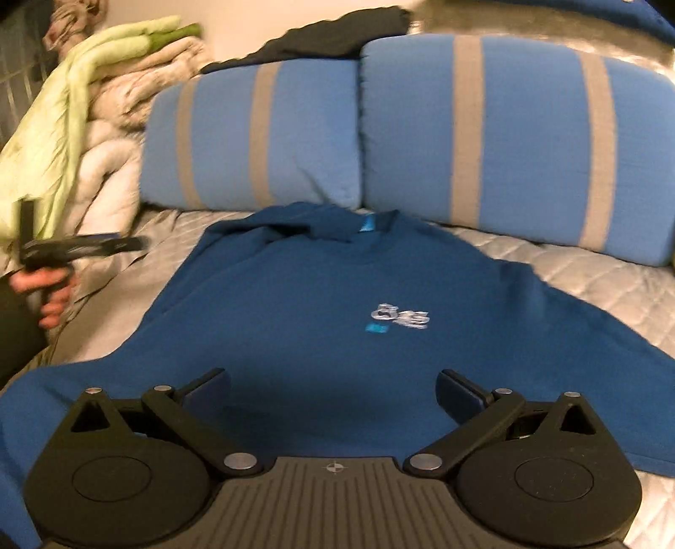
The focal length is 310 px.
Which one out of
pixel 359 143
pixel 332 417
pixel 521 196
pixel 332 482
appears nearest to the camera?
pixel 332 482

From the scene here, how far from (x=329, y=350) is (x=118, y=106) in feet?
2.534

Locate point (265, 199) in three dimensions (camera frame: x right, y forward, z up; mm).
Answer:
(-136, 579, 184)

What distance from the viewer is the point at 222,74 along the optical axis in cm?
49.8

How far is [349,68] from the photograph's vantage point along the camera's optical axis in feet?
1.465

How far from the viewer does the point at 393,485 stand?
4.9cm

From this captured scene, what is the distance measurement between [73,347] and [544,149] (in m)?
0.791

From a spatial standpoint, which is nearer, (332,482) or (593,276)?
(332,482)

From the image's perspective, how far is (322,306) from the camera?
14.28 inches

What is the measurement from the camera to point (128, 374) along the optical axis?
0.975ft

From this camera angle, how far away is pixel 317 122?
476 mm

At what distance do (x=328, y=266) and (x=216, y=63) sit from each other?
545 millimetres

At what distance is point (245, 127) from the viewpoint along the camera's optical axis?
51.3cm

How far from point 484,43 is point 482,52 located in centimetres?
2.0

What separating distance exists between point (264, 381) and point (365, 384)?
9.8cm

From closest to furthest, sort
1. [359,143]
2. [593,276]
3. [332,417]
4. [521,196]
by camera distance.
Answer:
[332,417]
[593,276]
[521,196]
[359,143]

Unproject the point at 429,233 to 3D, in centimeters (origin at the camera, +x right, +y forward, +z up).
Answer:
(13.0, 41.9, 8.5)

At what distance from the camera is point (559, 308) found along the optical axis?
291 mm

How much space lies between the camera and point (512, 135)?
1.128 ft

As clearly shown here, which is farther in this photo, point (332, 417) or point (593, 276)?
point (593, 276)

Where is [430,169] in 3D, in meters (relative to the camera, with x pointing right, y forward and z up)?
(0.140, 0.427, 0.184)

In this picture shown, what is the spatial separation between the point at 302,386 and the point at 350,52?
0.529 m

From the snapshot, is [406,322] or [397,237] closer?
[406,322]
